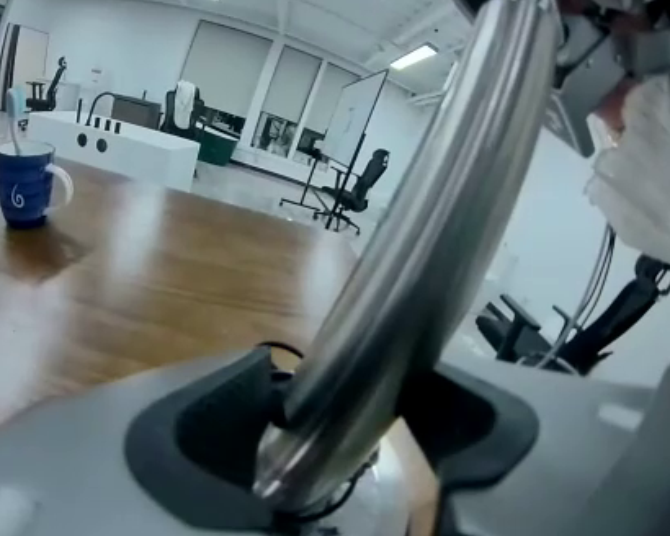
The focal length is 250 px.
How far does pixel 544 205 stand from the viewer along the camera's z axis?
7.027 feet

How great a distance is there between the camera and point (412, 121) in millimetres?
3668

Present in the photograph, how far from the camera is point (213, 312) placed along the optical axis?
0.765 feet

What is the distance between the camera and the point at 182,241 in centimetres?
31.0

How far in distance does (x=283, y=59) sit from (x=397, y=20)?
1989 mm

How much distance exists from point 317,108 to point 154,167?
3017 millimetres

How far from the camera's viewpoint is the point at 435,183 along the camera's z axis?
0.221 feet

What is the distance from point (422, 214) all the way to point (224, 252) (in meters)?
0.319

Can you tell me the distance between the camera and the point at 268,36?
2.900m

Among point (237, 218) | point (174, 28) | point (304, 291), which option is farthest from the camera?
point (174, 28)

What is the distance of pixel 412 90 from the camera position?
11.371 feet

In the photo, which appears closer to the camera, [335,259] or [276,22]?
[335,259]

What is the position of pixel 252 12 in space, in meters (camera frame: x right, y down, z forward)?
(-1.310, -3.977, 2.507)

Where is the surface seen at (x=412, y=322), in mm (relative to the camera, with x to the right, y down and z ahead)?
(23, 17, 74)

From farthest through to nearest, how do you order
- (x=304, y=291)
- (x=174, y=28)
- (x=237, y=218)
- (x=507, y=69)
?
(x=174, y=28)
(x=237, y=218)
(x=304, y=291)
(x=507, y=69)

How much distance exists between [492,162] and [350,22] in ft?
13.299

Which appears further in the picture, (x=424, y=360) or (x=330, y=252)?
(x=330, y=252)

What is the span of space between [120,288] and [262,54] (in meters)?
4.672

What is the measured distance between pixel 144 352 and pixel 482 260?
226 mm

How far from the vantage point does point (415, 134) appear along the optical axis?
3.764 meters

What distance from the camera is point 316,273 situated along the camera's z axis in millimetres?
384

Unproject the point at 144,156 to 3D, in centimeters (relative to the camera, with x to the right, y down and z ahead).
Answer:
(-132.0, -72.7, 131.8)
